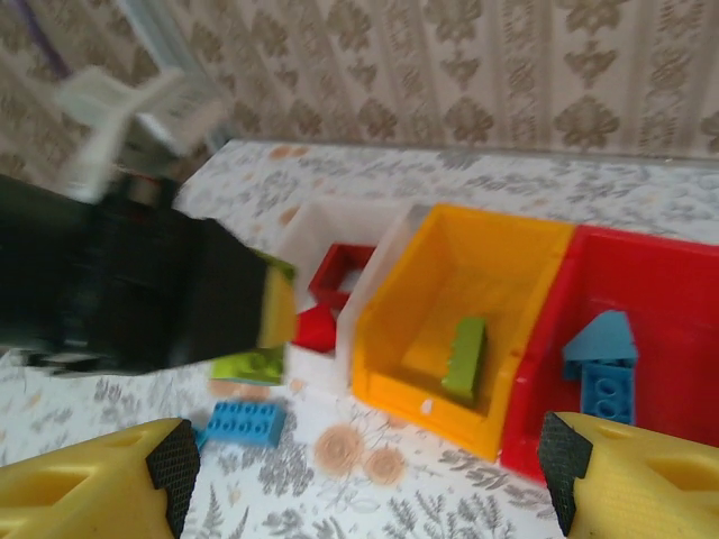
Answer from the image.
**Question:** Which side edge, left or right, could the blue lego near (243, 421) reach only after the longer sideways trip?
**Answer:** right

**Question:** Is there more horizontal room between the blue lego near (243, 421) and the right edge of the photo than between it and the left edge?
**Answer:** yes

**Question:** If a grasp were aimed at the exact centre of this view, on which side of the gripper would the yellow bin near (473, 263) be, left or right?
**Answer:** right

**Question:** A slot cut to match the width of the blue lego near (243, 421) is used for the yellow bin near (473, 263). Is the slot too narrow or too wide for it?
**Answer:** too narrow

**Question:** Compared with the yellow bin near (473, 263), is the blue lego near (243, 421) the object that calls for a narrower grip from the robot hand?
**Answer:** yes

